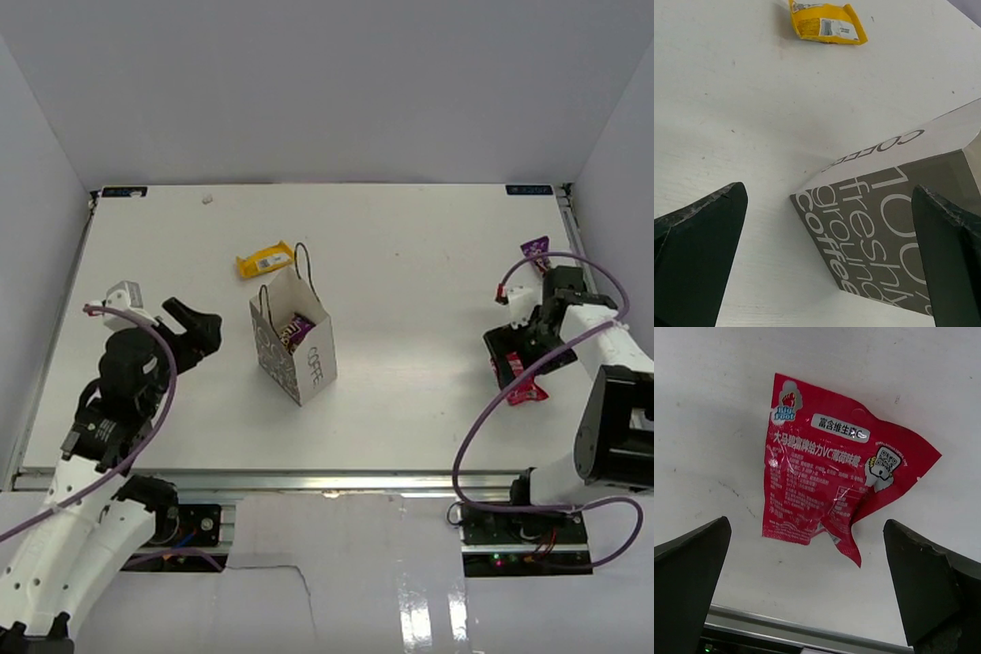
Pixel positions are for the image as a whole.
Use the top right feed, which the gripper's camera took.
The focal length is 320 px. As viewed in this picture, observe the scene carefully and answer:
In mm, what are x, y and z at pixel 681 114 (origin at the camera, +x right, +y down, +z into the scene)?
(-136, -49, 324)

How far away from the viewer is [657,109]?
31.4 cm

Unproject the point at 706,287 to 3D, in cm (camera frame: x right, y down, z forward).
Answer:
(-3.8, 4.2, 11.1)

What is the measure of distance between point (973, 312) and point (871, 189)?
174mm

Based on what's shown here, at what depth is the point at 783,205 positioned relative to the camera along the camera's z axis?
359 millimetres

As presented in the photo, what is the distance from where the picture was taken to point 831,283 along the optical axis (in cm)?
36.9

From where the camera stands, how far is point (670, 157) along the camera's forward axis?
0.311m

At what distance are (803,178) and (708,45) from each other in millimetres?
182

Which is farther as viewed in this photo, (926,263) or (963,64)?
(963,64)

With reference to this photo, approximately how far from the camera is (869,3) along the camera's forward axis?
505mm

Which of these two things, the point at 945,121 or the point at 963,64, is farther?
the point at 963,64

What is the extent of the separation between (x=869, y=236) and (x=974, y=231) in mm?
196

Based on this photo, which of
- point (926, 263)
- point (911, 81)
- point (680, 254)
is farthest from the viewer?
point (911, 81)

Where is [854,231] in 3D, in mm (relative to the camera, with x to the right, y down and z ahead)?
(34, 62, 289)

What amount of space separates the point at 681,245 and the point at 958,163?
6.16 inches

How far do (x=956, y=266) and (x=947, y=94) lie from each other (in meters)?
0.537

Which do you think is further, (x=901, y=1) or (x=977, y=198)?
(x=901, y=1)

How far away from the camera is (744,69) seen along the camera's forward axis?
37.0cm

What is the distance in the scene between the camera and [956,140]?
199 millimetres

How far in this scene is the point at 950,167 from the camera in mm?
191

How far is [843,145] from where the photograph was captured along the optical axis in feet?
1.377

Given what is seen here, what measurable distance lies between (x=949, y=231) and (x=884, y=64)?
17.38 inches

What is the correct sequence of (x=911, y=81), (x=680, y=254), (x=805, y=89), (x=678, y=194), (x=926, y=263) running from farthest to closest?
1. (x=911, y=81)
2. (x=805, y=89)
3. (x=678, y=194)
4. (x=926, y=263)
5. (x=680, y=254)
